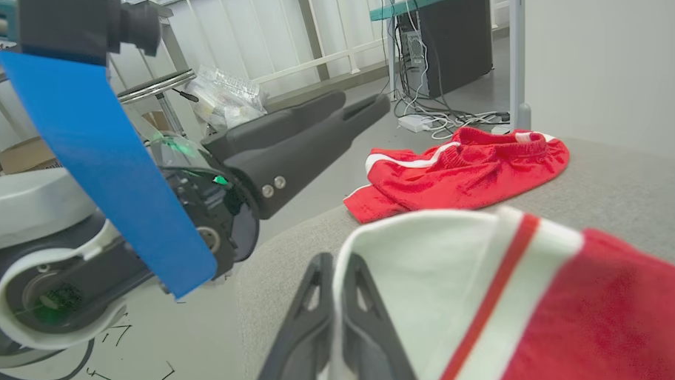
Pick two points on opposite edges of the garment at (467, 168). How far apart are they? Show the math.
Physical size ~ 23.1 cm
Opposite edges: (369, 181), (568, 155)
Size in pixels = sqrt((568 - 369)**2 + (181 - 155)**2) = 201 px
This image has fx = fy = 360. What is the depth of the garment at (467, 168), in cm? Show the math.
Distance from the camera = focal length * physical size / size in pixels = 360 * 23.1 / 201 = 41.4 cm
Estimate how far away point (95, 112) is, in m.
0.099
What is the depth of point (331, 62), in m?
2.781
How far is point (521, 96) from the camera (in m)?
0.922
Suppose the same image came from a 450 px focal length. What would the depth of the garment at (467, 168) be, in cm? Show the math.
Distance from the camera = focal length * physical size / size in pixels = 450 * 23.1 / 201 = 51.7 cm
